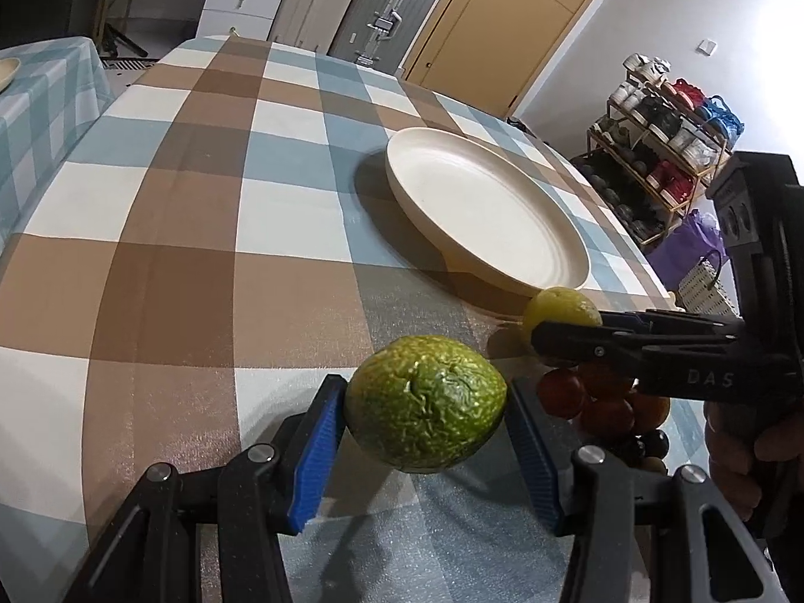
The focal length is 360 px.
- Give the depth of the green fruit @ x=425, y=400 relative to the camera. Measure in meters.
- The depth is 0.10 m.
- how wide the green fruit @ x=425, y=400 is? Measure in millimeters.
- About 44 mm, judging by the image.
